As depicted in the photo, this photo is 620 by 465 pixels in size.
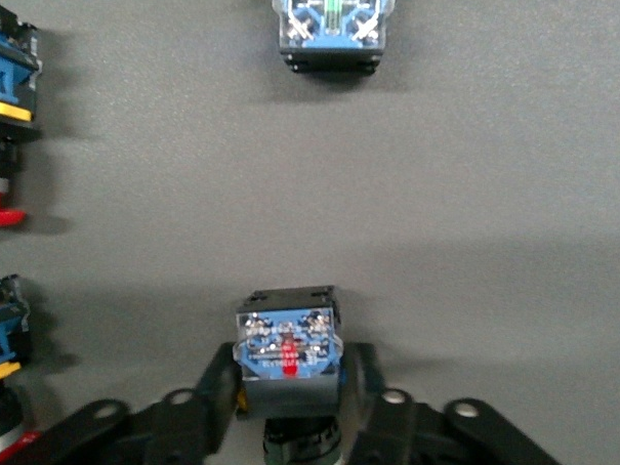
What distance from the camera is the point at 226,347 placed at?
15.5 centimetres

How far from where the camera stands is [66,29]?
15.0 cm

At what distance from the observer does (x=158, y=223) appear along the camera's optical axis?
0.157 meters

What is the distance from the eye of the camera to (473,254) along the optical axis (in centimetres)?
15.1

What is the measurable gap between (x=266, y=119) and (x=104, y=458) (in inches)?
4.63

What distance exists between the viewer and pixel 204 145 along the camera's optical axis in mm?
152

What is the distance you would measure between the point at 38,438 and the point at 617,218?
0.647 ft

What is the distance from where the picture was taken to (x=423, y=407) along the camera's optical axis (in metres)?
0.119

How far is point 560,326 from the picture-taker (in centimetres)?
15.3

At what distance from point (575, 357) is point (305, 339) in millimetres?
109

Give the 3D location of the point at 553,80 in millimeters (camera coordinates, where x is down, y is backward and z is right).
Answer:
(-55, -141, 89)

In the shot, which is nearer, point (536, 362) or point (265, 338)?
point (265, 338)

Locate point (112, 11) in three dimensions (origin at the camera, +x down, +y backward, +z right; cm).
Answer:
(-8.3, -14.8, -7.4)

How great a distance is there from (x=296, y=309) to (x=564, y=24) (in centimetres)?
13.9

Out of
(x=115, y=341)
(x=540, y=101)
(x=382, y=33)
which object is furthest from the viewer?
(x=115, y=341)

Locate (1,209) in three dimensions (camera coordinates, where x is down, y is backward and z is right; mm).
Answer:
(-9, -159, -124)

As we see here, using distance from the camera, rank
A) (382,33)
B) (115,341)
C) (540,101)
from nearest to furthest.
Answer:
(382,33)
(540,101)
(115,341)

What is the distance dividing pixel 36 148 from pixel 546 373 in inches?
8.70

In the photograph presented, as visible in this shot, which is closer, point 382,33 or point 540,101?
point 382,33

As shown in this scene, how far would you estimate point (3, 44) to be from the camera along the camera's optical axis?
0.137 m

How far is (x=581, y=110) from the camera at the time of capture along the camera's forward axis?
14.2cm

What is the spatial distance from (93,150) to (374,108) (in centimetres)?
11.0

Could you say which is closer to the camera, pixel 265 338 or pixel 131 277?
pixel 265 338
